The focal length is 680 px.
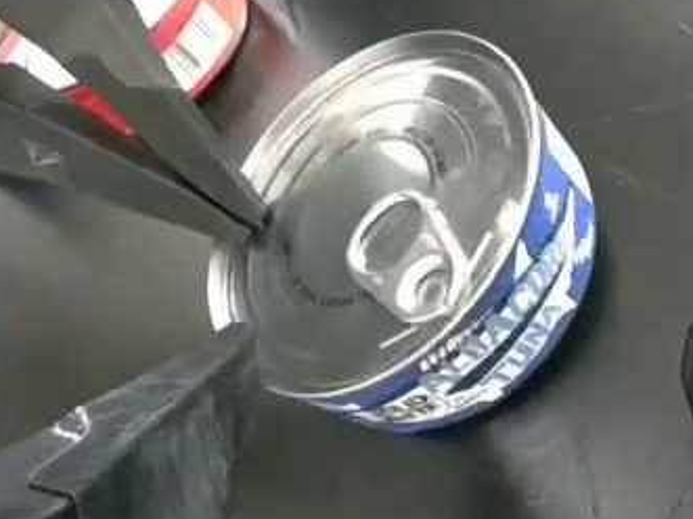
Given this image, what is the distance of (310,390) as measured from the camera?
13.8cm

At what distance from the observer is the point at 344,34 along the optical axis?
23.6cm

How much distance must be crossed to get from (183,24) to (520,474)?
0.187m

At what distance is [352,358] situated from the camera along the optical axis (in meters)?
0.136

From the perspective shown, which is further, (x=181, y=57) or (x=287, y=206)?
(x=181, y=57)

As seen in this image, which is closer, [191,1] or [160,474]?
[160,474]

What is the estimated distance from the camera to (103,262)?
0.808 ft

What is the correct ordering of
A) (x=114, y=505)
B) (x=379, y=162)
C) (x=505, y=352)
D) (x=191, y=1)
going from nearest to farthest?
1. (x=114, y=505)
2. (x=505, y=352)
3. (x=379, y=162)
4. (x=191, y=1)

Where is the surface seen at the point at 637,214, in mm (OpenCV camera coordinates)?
(68, -10, 153)

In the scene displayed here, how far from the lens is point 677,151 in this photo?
6.07 inches

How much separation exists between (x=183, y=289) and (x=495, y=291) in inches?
4.78

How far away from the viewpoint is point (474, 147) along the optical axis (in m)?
0.139

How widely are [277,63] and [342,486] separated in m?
0.152

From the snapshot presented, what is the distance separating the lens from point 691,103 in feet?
0.517

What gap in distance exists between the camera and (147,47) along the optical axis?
154 mm

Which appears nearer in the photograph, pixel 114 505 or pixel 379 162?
pixel 114 505

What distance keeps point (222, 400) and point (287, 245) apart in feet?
0.237

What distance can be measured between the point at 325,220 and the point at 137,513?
0.309 ft

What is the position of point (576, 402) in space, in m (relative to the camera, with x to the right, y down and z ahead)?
(0.049, 0.031, 0.142)

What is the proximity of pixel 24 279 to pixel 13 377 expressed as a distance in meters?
0.040

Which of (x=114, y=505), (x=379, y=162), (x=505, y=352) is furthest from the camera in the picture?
(x=379, y=162)

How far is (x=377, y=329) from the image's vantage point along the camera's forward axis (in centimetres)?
13.6

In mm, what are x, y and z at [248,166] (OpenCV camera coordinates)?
(-24, -24, 176)
